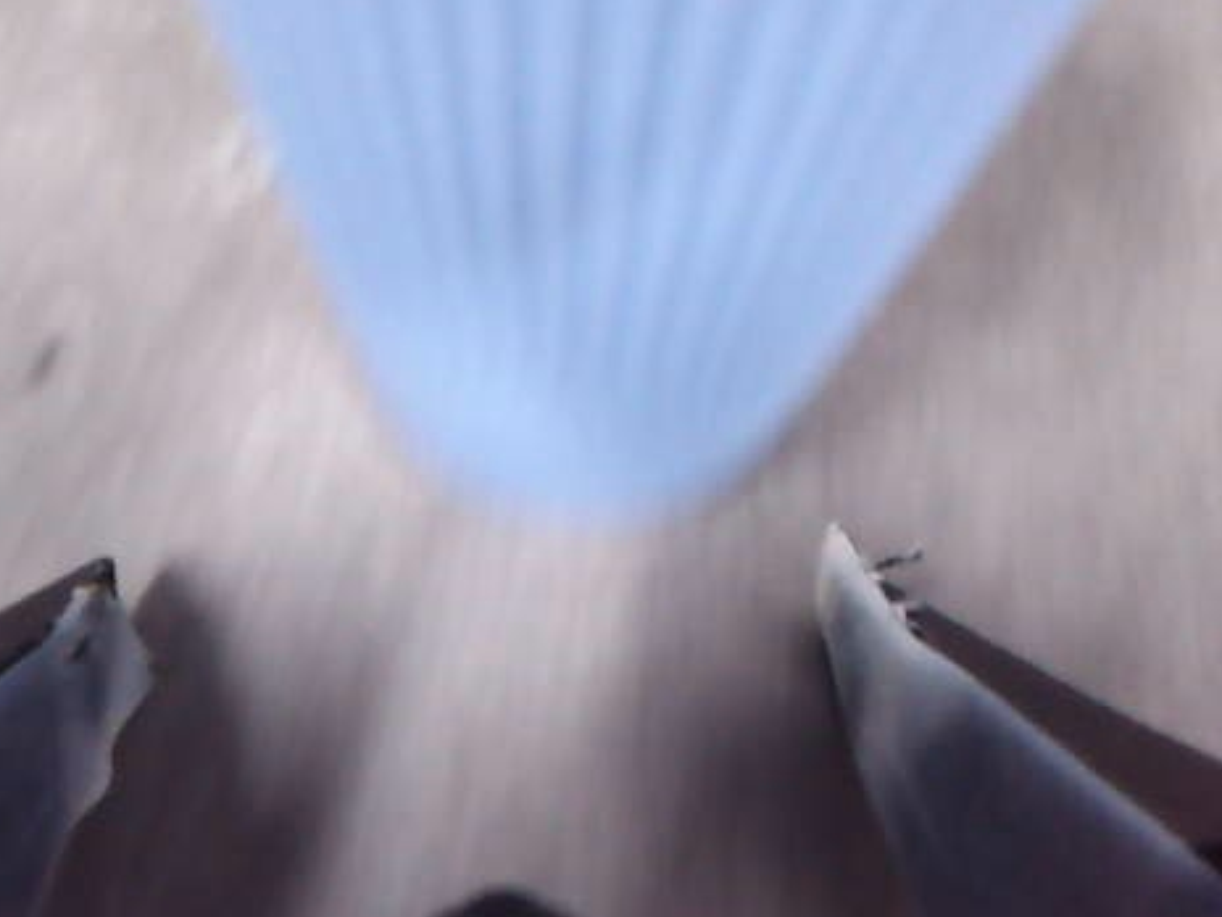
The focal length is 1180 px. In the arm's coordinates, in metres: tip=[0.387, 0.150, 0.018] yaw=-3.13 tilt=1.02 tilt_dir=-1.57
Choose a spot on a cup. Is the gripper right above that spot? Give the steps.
Cup: at (672, 77)
Where the gripper would land: (483, 594)
Offset right in the image ≈ 0.008 m
Offset up in the image ≈ -0.006 m (measured in the arm's xy plane; from this camera angle, the point appears above the landing spot)
Image right, in the arm's axes = (cos(yaw), sin(yaw)) = (cos(-3.13), sin(-3.13)) = (-1.000, -0.012)
Image up, in the arm's axes = (-sin(yaw), cos(yaw)) = (0.012, -1.000)
Move = offset right × image right + offset up × image up = 0.008 × (-1.000, -0.012) + (-0.006) × (0.012, -1.000) = (-0.008, 0.006) m
Goal = tip + move = (0.387, 0.150) + (-0.008, 0.006) = (0.379, 0.156) m
Length of the move = √((-0.008)² + 0.006²) = 0.010 m
Lined up (within 0.02 m)? 0.010 < 0.02, so yes
